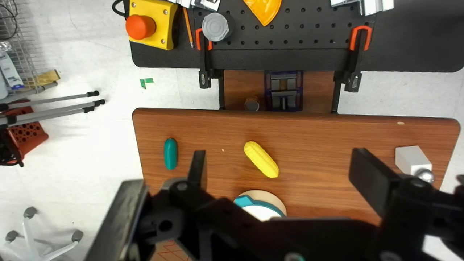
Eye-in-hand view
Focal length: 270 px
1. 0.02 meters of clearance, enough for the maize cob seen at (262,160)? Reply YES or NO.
NO
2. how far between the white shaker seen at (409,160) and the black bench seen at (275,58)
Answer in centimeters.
28.8 centimeters
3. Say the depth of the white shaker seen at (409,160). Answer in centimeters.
44.3 centimeters
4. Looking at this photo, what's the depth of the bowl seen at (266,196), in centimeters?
55.3 centimeters
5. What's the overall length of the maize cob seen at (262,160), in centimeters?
9.1 centimeters
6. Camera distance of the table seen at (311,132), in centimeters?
49.8 centimeters
